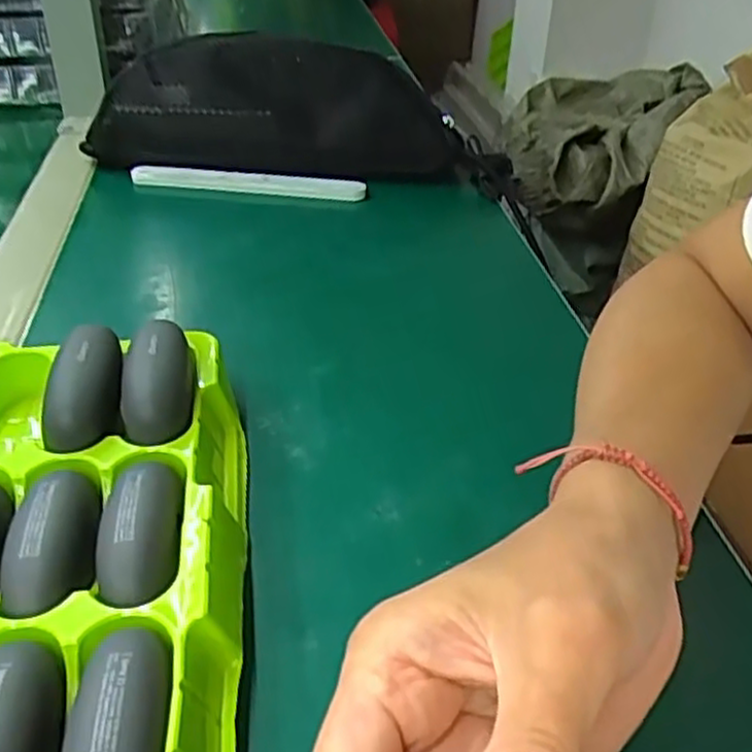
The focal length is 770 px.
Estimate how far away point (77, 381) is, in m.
0.302
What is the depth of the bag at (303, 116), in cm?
60.5
